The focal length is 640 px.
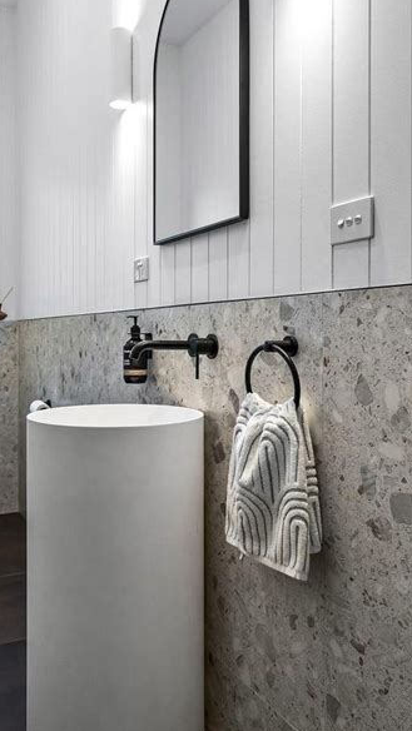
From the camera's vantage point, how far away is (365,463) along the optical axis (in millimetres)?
1129

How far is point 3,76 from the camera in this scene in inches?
136

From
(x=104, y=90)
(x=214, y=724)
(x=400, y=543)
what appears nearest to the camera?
(x=400, y=543)

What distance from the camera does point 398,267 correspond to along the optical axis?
1.04 m

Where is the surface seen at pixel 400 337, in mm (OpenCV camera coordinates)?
(309, -46, 1043)

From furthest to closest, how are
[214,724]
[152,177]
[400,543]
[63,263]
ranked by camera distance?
1. [63,263]
2. [152,177]
3. [214,724]
4. [400,543]

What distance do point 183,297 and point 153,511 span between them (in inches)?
23.7

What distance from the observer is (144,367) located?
1.76 m

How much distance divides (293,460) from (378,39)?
74 centimetres

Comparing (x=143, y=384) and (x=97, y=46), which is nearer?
(x=143, y=384)

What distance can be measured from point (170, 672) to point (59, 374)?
1589mm

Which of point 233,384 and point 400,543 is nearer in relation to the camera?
point 400,543

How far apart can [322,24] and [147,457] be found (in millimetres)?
921

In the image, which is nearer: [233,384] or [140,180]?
[233,384]

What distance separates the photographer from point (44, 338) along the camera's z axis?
3.00 meters

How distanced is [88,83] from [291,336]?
165 cm

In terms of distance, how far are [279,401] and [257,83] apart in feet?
2.28

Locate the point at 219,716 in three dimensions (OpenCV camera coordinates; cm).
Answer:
(3, 84, 160)

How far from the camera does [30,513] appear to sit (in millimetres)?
1474

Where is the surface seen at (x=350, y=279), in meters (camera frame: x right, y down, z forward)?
(0.25, -0.15, 1.14)

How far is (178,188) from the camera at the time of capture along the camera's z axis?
5.68ft

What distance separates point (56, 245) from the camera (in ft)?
9.27

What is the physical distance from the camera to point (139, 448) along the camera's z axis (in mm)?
1366
